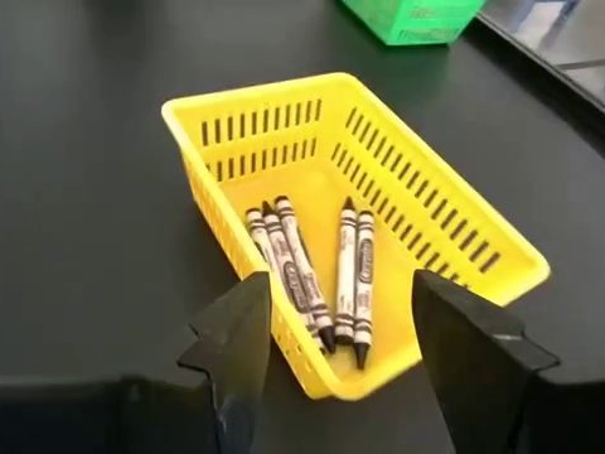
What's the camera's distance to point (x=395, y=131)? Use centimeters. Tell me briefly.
It's roughly 21.5 cm from the lens.

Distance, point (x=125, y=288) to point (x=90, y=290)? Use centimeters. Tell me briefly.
I'd say 1.5 cm.

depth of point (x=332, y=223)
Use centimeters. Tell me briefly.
Close to 23.7 cm.

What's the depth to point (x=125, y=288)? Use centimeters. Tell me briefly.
19.0 cm or so.

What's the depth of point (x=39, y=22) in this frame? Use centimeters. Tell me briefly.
It's roughly 31.6 cm from the lens.

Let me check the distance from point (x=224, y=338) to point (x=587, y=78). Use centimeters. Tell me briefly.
They're about 319.3 cm apart.

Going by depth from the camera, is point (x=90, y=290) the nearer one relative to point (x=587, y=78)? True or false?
True.

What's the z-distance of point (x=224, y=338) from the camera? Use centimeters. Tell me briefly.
Close to 7.1 cm.

